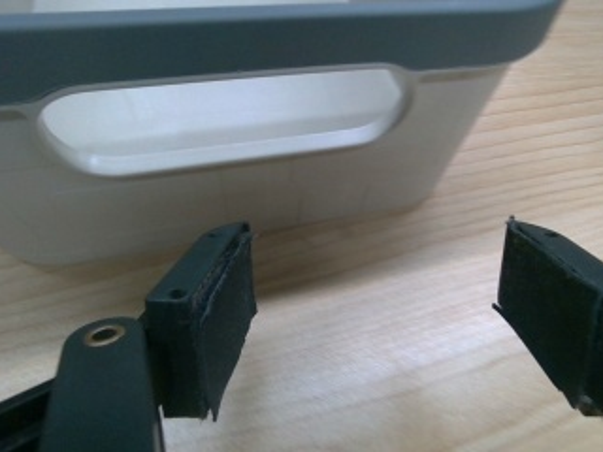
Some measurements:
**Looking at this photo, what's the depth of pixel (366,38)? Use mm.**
about 91 mm

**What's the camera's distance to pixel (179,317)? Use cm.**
about 6.8 cm

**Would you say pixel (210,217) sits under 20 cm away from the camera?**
yes

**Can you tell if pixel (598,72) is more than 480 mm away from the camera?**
no

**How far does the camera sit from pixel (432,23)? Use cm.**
about 9.0 cm

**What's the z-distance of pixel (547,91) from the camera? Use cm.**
about 22.9 cm

